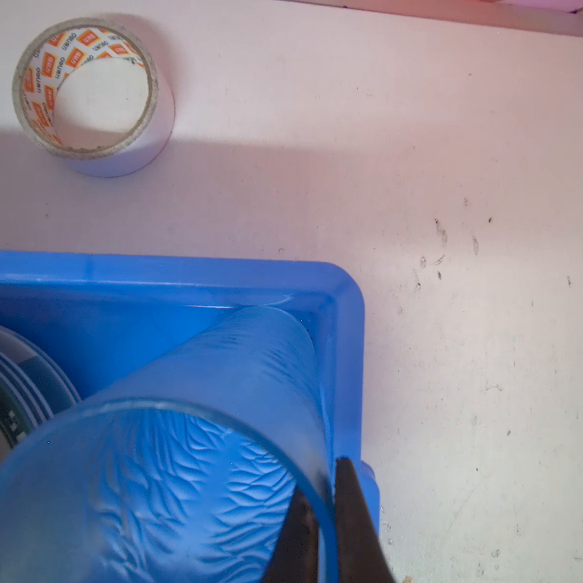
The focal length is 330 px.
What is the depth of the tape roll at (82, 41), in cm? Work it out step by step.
Real size ≈ 8.7 cm
Edges: (53, 154), (137, 39)
Size in the image = √((137 - 53)² + (154 - 39)²) = 142 px
Distance from the camera = focal length · real size / size in the image = 330 · 8.7 / 142 = 20.2 cm
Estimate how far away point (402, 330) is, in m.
0.23
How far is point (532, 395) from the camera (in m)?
0.23
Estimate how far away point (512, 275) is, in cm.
23.7
